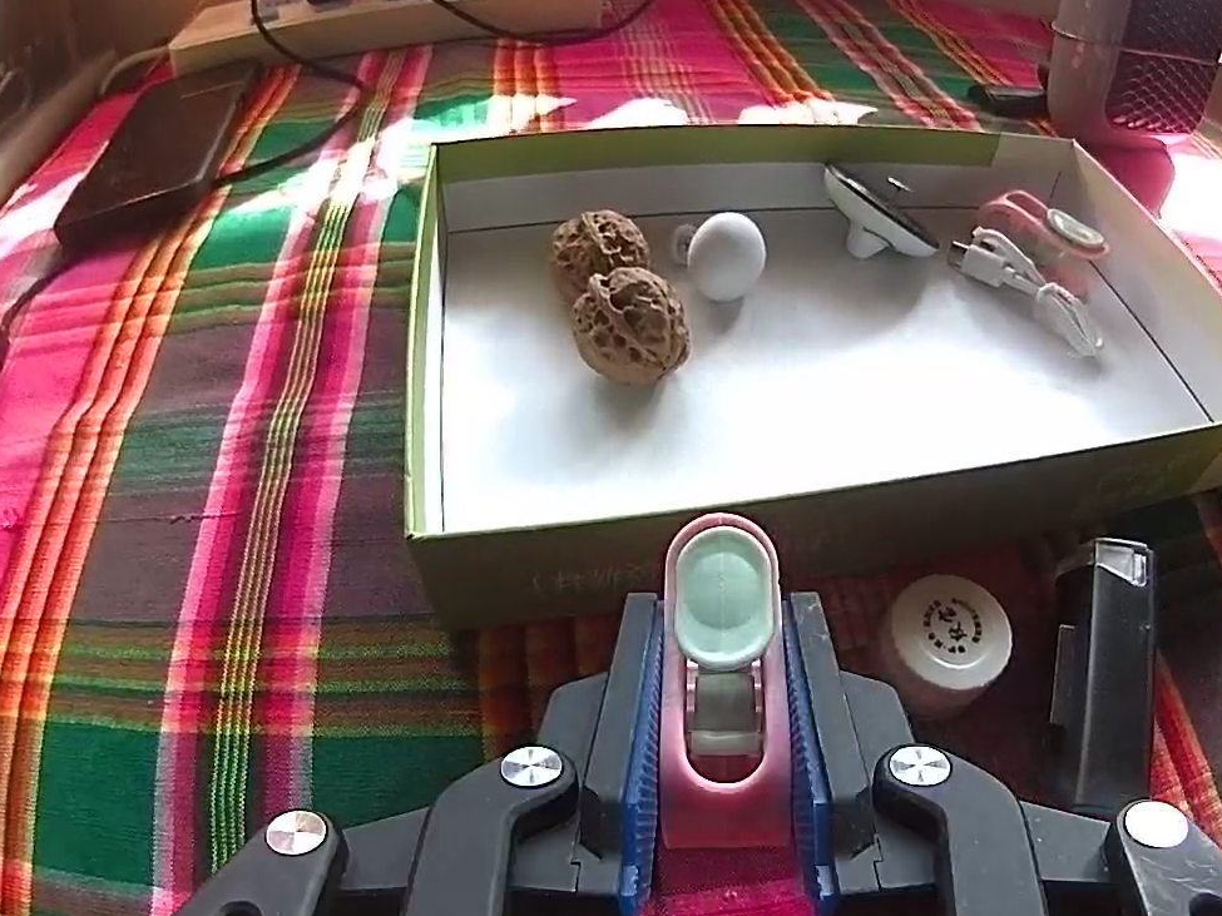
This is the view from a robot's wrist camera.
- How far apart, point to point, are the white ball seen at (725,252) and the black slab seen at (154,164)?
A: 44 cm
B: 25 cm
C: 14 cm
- B: 25 cm
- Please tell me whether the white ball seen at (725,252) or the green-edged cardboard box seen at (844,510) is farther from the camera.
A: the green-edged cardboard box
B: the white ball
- B: the white ball
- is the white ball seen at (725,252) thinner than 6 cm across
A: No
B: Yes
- B: Yes
